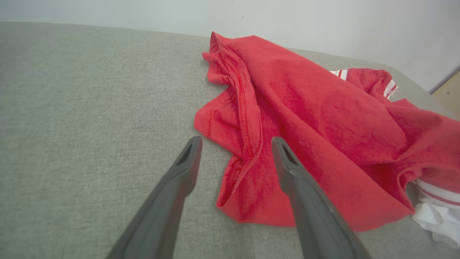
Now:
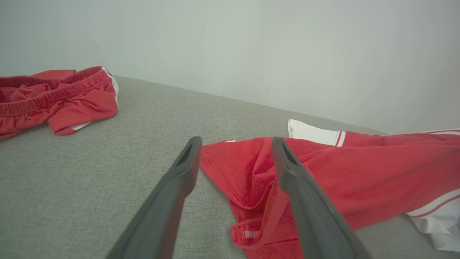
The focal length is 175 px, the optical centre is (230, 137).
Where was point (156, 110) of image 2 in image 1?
[47, 72]
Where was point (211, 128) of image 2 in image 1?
[142, 92]
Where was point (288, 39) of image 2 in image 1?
out of view
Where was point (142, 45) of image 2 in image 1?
out of view
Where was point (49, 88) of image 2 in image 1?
out of view
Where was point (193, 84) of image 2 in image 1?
[135, 19]
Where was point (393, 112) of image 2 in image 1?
[391, 39]
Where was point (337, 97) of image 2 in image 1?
[330, 22]
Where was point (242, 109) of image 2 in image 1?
[200, 51]
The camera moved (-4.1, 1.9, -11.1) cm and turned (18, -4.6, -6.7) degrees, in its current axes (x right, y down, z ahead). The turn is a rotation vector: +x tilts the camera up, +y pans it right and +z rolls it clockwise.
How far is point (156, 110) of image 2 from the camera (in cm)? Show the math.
In image 1: (47, 72)
Lens distortion: too large to triangulate
Estimated depth ≈ 32.2 cm
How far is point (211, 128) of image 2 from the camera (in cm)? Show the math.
In image 1: (142, 92)
Lens distortion: small
Without the rotation = (142, 92) rotated by (-18, 4.6, 6.7) degrees = (164, 140)
Parallax in x = 164 - 211 = -47 px
Pixels from centre = 164 - 230 = -66 px
Depth = (focal length · move right - pixels from centre · move ahead) / parallax = (175 · (-4.1) - (-66) · (-11.1)) / (-47) = (-717.5 - 732.6) / (-47) = -1450.1 / (-47) = 30.9 cm
